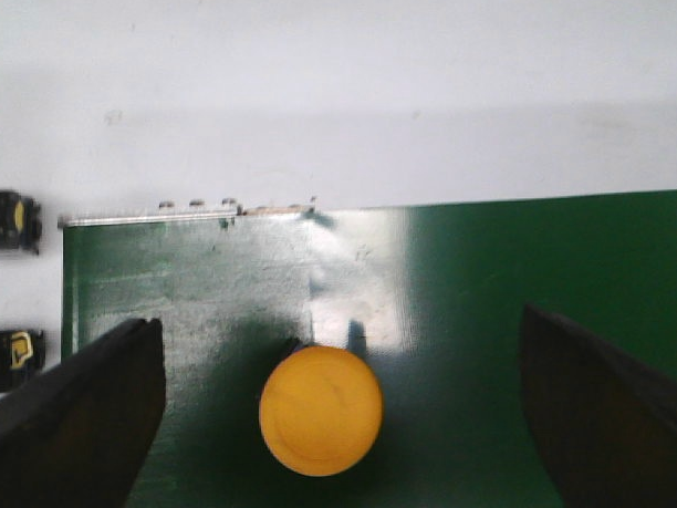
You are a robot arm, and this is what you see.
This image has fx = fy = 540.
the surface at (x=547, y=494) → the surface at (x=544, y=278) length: 0.094 m
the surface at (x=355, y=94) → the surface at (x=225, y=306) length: 0.162 m
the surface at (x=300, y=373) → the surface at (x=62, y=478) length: 0.092 m
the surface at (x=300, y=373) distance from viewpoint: 0.161 m
